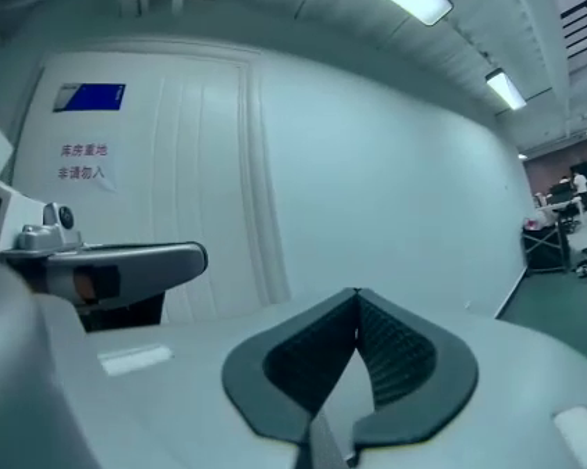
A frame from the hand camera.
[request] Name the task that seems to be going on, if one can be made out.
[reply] unclear; the open gripper holds nothing
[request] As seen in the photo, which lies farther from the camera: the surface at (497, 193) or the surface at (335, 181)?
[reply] The surface at (497, 193).
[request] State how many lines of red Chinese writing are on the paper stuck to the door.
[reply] There are two lines of red writing.
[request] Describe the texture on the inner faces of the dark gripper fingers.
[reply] a raised, grid-like texture
